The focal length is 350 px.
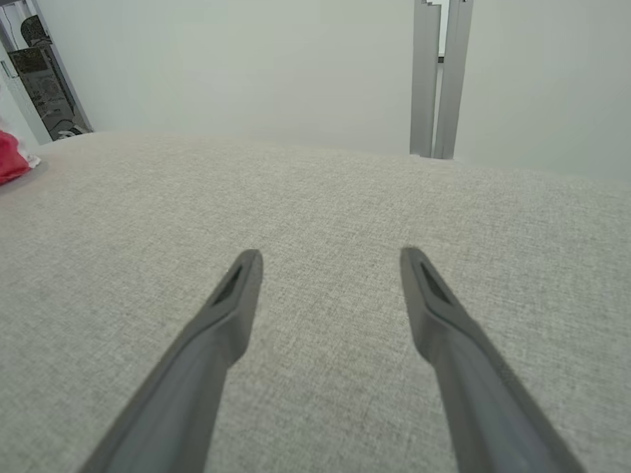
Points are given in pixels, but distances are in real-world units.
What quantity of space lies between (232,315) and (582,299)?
14.8cm

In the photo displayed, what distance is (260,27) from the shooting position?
633mm

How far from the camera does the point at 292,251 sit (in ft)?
0.64

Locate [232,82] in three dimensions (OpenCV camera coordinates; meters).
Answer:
(-0.175, -0.328, 0.733)

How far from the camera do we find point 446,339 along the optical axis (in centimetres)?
7.6

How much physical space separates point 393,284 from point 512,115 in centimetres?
48.2

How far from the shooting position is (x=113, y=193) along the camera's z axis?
0.946 ft

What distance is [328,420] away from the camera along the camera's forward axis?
117 millimetres

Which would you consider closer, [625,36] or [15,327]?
[15,327]

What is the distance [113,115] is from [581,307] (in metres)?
1.17

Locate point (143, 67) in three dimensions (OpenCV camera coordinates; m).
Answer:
(-0.421, -0.413, 0.837)

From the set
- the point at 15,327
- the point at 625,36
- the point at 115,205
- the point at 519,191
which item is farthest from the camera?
the point at 625,36

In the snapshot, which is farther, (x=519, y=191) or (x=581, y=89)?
(x=581, y=89)

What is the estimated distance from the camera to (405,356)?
0.437 ft

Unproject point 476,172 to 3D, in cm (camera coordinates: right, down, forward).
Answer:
(12.9, -5.2, 27.7)

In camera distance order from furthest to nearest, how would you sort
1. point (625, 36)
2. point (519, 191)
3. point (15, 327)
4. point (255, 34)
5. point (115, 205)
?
point (255, 34) > point (625, 36) > point (115, 205) > point (519, 191) > point (15, 327)

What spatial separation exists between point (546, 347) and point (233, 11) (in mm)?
734

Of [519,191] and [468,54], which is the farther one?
[468,54]

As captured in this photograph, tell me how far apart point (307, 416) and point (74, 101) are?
1286 mm

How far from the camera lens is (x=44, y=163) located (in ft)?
1.29

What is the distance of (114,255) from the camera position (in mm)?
210

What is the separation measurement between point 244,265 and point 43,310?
147mm

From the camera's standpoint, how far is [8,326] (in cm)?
17.2
